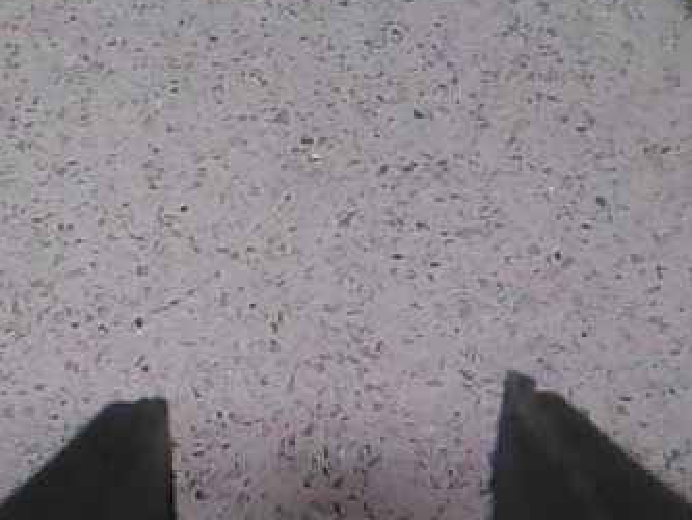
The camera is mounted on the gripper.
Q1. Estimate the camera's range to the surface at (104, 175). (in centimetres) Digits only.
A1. 25.7

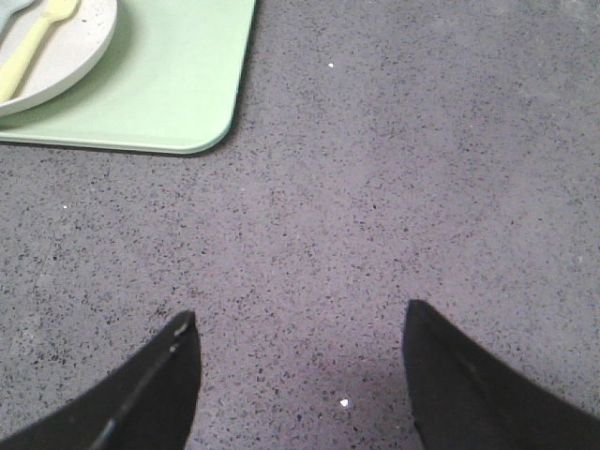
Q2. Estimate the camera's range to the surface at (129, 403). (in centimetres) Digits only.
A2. 7.4

